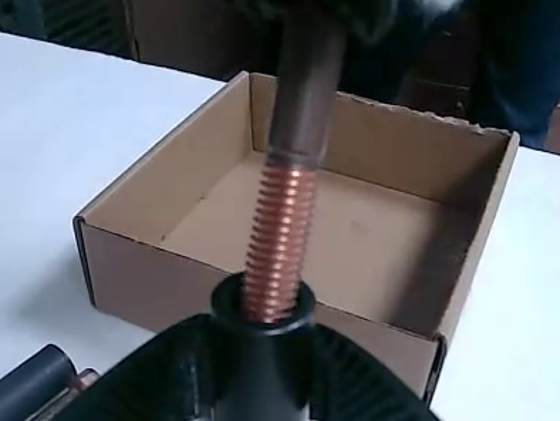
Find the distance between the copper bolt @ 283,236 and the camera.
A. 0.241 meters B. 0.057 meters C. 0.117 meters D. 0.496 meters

C. 0.117 meters

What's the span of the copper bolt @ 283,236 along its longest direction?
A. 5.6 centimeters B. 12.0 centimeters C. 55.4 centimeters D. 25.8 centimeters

A. 5.6 centimeters

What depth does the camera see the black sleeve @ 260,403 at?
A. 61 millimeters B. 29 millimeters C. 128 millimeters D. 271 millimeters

C. 128 millimeters

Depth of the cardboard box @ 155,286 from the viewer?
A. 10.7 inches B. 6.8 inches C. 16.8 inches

A. 10.7 inches

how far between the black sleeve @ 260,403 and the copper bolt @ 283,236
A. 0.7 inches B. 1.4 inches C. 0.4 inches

B. 1.4 inches

